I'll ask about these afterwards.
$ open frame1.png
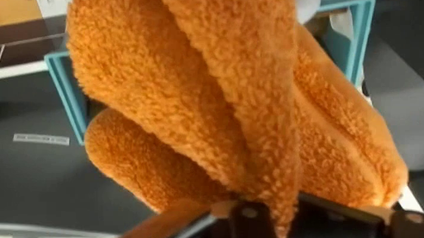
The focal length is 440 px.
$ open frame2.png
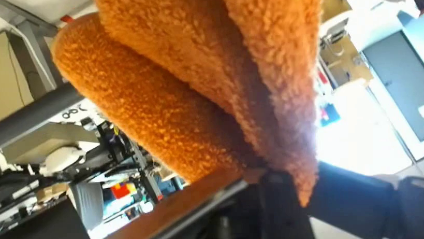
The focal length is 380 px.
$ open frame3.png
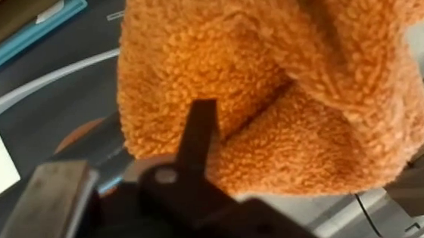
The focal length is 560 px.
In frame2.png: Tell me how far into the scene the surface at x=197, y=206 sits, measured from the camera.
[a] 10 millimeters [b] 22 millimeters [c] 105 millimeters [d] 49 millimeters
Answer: [c] 105 millimeters
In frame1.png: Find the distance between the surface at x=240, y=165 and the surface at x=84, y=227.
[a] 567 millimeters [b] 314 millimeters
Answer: [b] 314 millimeters
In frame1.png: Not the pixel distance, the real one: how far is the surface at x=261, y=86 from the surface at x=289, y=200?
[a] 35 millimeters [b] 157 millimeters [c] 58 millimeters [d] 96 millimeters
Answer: [a] 35 millimeters
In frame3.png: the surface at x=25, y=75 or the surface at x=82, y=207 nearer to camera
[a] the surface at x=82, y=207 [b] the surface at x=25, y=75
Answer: [a] the surface at x=82, y=207
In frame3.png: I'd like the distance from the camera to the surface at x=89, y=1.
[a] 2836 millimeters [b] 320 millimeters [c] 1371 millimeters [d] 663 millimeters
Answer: [d] 663 millimeters
